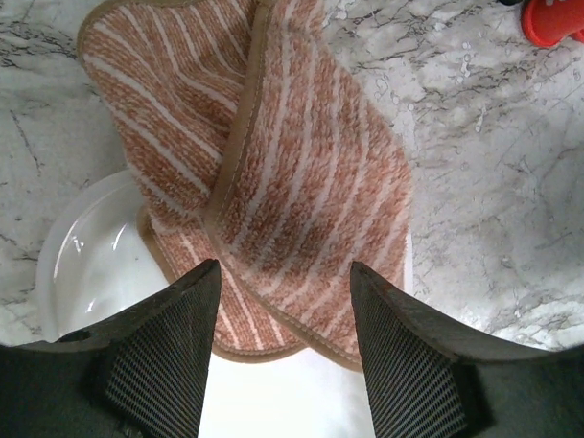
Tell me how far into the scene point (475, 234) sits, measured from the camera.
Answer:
I'd estimate 261 mm.
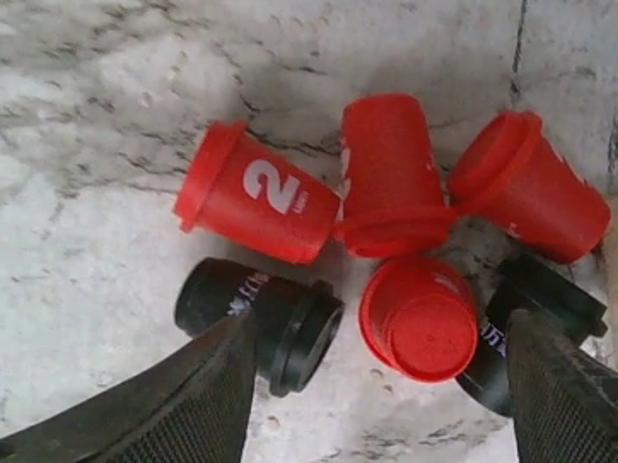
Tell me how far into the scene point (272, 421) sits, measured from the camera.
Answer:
I'd estimate 220 mm.
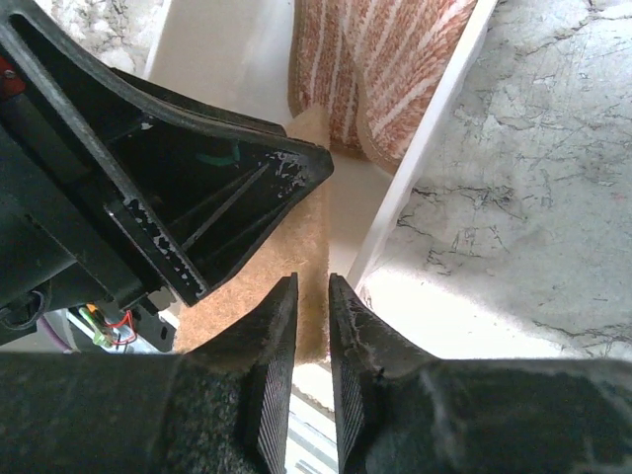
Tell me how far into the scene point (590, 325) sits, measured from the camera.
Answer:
I'd estimate 188 mm.
